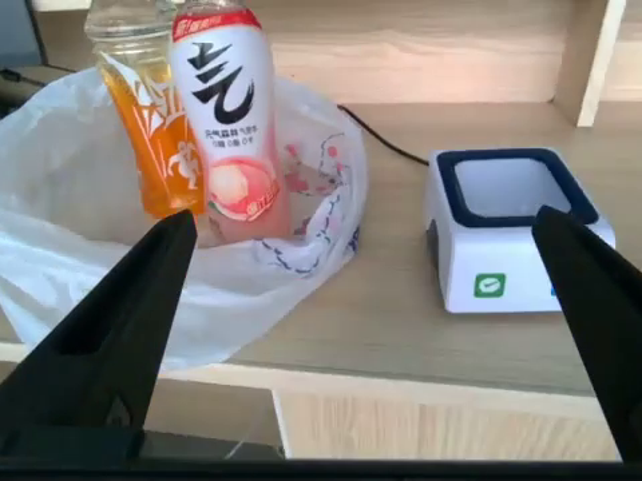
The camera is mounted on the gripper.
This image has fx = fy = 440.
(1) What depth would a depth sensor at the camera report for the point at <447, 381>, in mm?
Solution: 254 millimeters
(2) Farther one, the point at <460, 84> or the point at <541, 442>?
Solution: the point at <460, 84>
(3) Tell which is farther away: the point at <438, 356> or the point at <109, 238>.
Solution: the point at <109, 238>
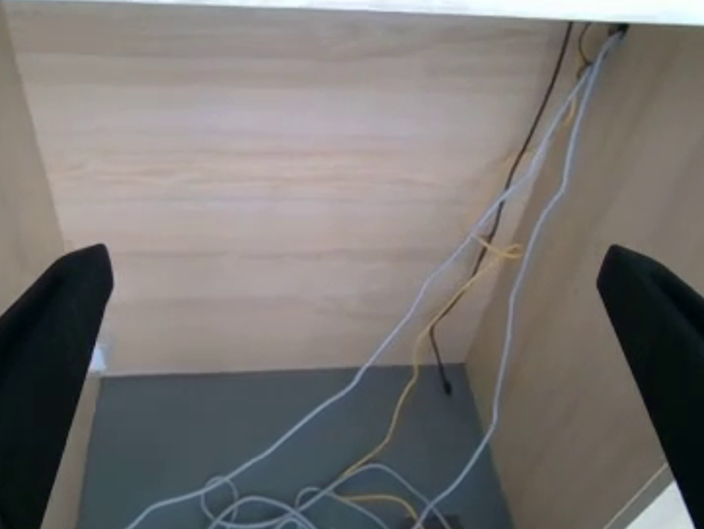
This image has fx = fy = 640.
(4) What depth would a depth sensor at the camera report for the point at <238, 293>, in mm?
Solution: 1090 millimeters
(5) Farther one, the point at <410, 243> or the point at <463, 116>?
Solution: the point at <410, 243>
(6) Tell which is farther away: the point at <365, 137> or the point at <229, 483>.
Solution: the point at <229, 483>
